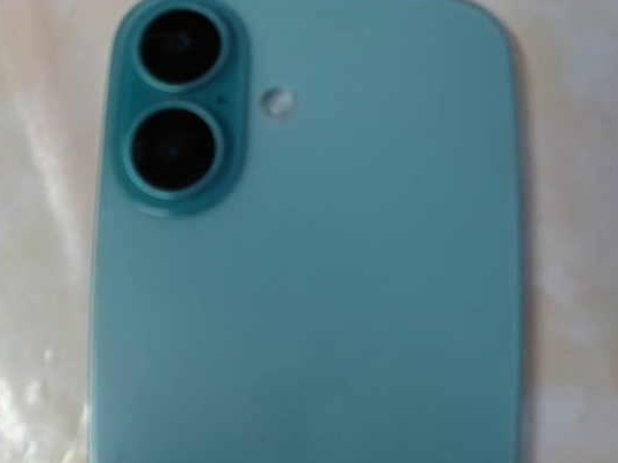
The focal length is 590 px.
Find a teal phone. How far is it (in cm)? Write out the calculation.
Location: (306, 338)
Endpoints: (95, 247), (520, 247)
Apparent size = 520 - 95 = 425 px
Real size: about 7.2 cm
Depth = focal length * real size / apparent size = 590 * 7.2 / 425 = 10.0 cm
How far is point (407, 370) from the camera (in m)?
0.09
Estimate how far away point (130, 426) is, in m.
0.09
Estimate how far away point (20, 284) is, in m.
0.10
